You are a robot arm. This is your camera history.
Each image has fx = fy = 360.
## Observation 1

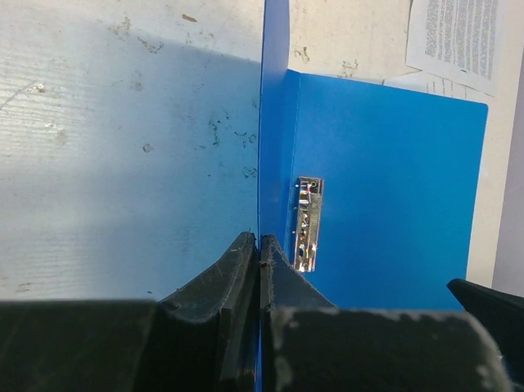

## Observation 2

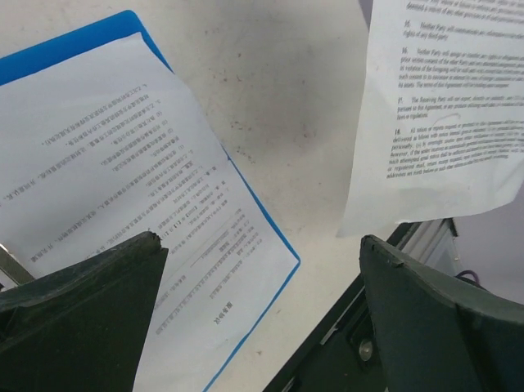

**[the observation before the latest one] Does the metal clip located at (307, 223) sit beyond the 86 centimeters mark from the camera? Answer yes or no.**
no

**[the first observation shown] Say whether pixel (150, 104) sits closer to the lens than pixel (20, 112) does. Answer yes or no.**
no

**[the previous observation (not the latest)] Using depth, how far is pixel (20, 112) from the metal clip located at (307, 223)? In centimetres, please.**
The distance from pixel (20, 112) to the metal clip located at (307, 223) is 25.8 centimeters.

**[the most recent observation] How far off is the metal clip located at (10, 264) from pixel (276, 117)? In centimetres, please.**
The distance from pixel (276, 117) to the metal clip located at (10, 264) is 30.9 centimeters.

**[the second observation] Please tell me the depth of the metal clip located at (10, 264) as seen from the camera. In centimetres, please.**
The z-distance from the camera to the metal clip located at (10, 264) is 24.8 centimeters.

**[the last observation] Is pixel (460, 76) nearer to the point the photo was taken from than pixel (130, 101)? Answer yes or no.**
yes

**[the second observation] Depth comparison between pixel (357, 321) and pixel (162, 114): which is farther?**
From the camera's viewpoint, the farther of pixel (357, 321) and pixel (162, 114) is pixel (357, 321).

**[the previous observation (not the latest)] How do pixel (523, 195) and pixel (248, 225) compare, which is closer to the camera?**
Comparing pixel (523, 195) with pixel (248, 225), the nearer to the camera is pixel (248, 225).

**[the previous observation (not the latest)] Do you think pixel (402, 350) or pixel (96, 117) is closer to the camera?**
Of the two, pixel (402, 350) and pixel (96, 117), the one nearest the camera is pixel (402, 350).

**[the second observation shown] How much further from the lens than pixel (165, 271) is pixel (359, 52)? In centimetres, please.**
The depth offset of pixel (359, 52) relative to pixel (165, 271) is 25.9 centimeters.

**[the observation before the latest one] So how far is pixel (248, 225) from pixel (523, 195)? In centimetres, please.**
In the real scene, pixel (248, 225) and pixel (523, 195) are separated by 69.5 centimeters, point to point.

